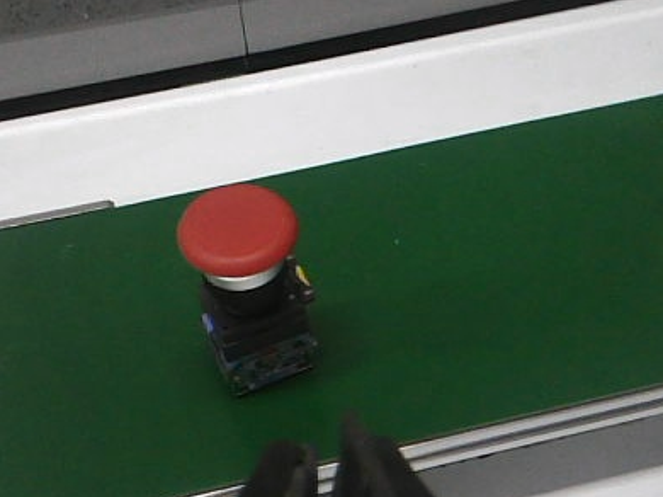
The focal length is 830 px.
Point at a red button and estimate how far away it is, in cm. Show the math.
Position in the image: (238, 230)
Endpoints: (177, 230), (296, 230)
Size in pixels = 296 − 177 = 119 px
Actual size ≈ 3.7 cm
Distance from the camera = focal length × actual size ÷ size in pixels = 830 × 3.7 ÷ 119 = 25.8 cm
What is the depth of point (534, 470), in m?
0.334
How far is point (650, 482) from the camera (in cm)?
35.5
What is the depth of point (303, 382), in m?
0.316
